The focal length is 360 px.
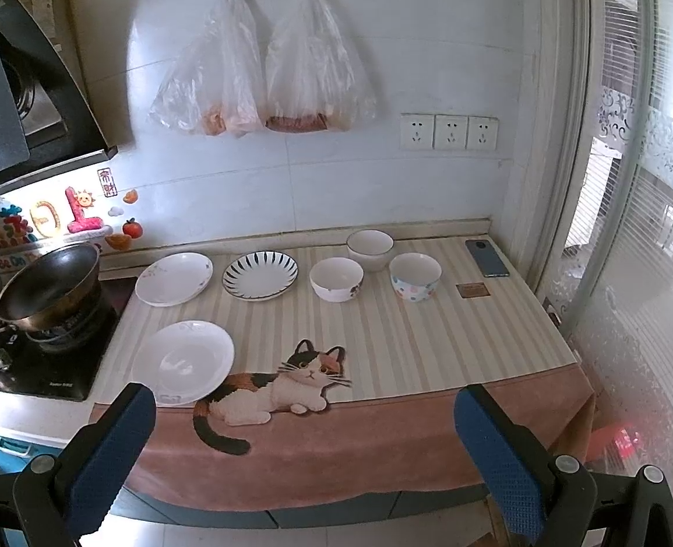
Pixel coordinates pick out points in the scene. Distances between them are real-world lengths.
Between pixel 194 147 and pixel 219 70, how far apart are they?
0.714 feet

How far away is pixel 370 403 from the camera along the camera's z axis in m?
0.588

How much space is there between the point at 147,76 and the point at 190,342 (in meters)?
0.610

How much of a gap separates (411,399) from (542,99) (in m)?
0.725

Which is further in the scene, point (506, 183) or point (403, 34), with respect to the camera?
point (506, 183)

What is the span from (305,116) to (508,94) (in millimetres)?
531

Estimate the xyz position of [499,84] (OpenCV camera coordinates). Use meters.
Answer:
(0.413, -0.468, 0.739)

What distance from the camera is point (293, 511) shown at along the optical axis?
0.789m

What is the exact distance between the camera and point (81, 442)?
2.71 inches

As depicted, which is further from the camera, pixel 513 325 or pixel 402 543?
pixel 402 543

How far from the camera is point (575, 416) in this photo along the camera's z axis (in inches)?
23.54

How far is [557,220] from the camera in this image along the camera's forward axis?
79.6 cm

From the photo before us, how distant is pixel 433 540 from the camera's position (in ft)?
3.111

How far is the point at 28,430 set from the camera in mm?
479

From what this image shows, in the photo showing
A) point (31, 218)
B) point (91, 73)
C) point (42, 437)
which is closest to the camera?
point (42, 437)

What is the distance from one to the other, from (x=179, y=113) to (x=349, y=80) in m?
0.357

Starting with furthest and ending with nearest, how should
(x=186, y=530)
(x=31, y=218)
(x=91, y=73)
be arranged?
(x=186, y=530) > (x=31, y=218) > (x=91, y=73)

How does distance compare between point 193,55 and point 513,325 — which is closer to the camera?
point 193,55

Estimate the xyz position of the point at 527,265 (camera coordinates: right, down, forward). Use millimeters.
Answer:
(540, -24, 911)

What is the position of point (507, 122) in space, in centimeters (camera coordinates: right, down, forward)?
(45.3, -39.2, 80.2)

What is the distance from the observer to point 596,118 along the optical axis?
1.968 feet

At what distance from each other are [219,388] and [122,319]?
0.350 metres

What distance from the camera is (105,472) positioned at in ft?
0.229
